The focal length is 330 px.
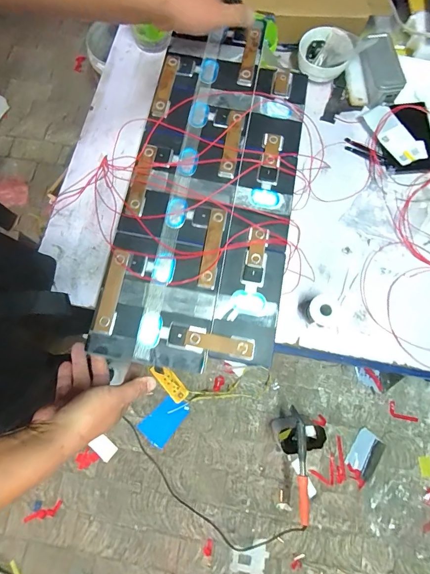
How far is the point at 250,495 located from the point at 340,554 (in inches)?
13.53

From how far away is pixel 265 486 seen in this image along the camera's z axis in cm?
120.1

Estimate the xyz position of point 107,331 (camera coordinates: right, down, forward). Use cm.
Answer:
(-13.0, 5.3, 40.0)

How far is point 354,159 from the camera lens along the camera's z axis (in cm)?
67.3

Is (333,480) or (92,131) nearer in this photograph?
(92,131)

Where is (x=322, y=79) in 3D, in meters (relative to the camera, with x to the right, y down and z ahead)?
(0.234, -0.455, 0.692)

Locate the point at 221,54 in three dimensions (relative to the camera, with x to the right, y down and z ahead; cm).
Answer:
(1.0, -36.5, 49.4)

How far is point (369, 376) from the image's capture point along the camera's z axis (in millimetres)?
1273

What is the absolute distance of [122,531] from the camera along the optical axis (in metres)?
1.158

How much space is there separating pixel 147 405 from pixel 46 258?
2.688 ft

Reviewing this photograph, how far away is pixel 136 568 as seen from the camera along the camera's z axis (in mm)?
1143

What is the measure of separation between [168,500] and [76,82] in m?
1.872

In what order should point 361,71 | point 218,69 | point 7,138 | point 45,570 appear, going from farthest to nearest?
point 7,138 > point 45,570 > point 361,71 > point 218,69

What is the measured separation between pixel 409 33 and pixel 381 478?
4.449 feet

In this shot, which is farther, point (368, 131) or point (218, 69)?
point (368, 131)

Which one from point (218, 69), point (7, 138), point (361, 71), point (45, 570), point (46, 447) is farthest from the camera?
point (7, 138)

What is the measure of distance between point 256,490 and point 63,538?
678 millimetres

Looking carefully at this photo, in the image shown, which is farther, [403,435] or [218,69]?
[403,435]

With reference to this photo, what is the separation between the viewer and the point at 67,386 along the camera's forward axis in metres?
0.455

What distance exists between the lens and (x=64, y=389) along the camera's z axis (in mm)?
452

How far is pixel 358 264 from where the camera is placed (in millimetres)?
632

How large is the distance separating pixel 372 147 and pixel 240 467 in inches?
43.77

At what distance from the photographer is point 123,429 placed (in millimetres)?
1230
